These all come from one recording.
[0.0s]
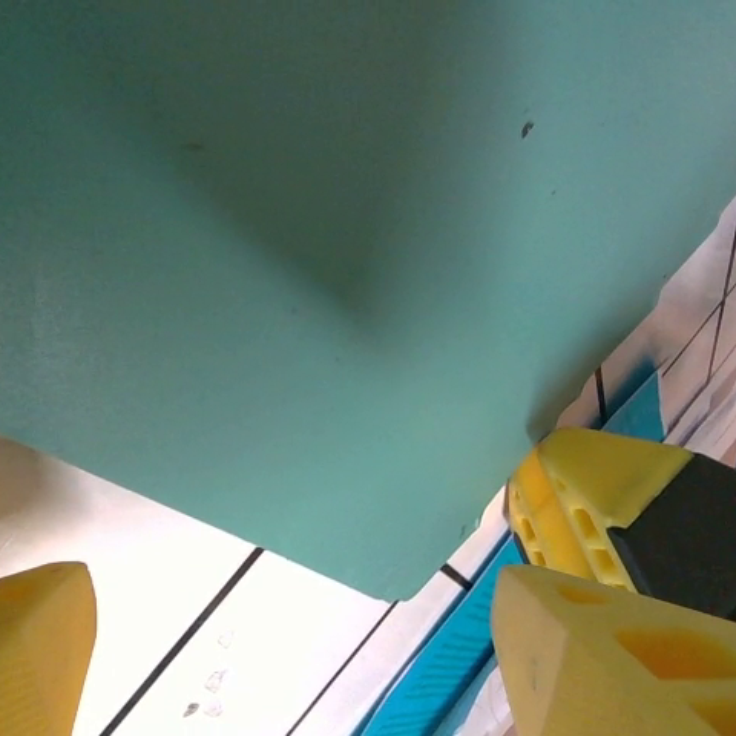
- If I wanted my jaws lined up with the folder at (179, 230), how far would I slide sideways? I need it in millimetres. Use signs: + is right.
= -17
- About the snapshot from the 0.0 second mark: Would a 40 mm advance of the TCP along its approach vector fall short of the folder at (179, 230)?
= no
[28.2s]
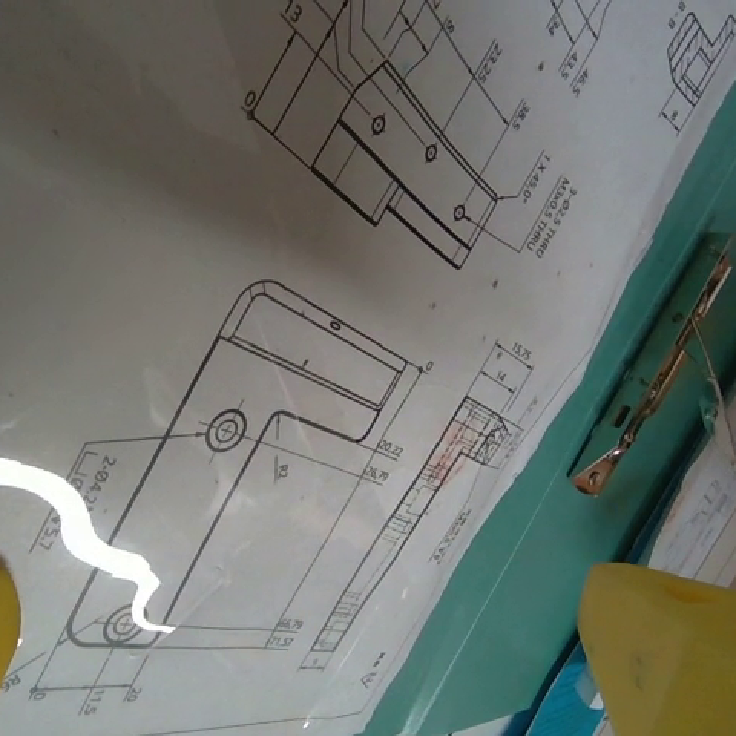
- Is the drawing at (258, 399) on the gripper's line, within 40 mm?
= yes
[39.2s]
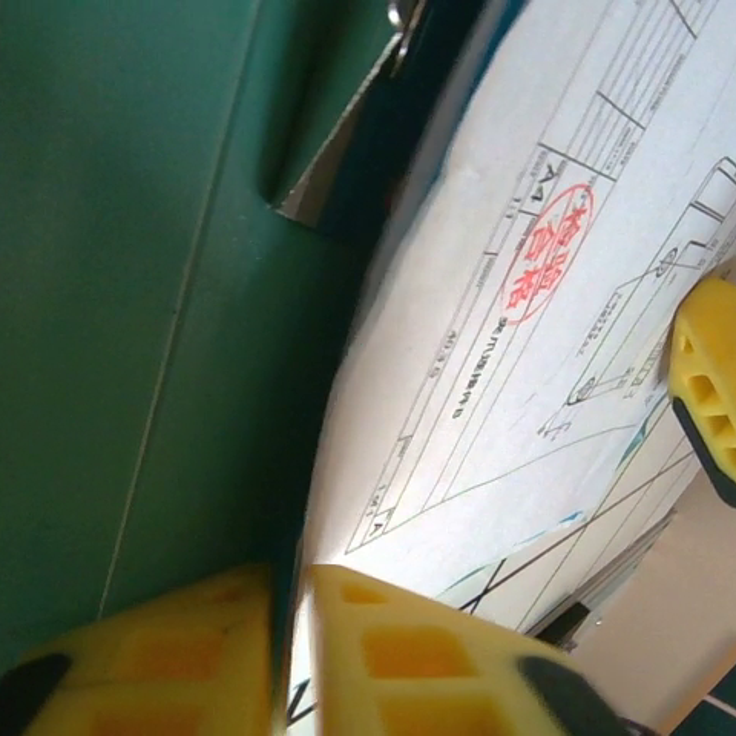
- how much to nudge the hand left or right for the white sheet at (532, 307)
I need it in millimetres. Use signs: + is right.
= +43
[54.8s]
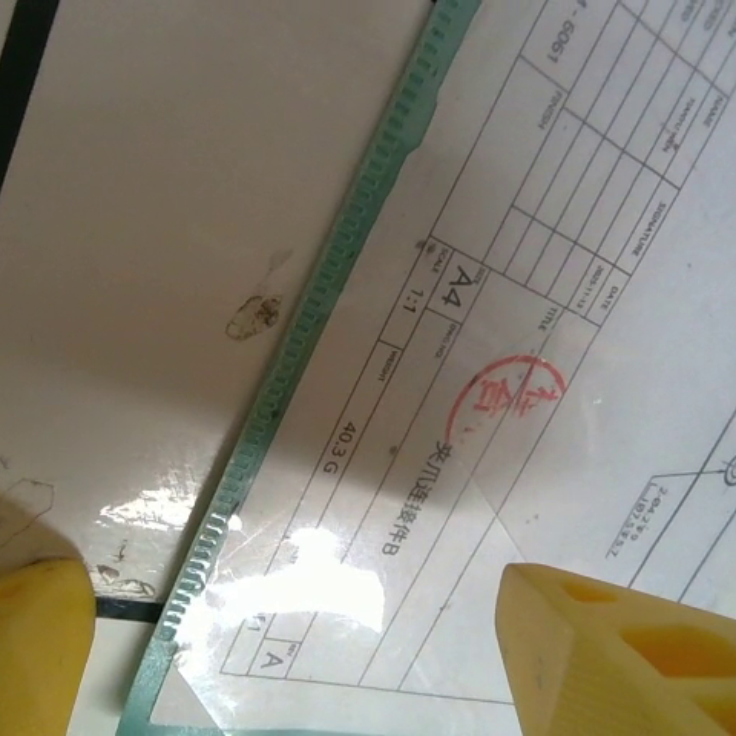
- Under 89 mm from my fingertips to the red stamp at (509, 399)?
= yes
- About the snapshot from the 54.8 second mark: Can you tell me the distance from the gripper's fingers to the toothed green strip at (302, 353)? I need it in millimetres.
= 37
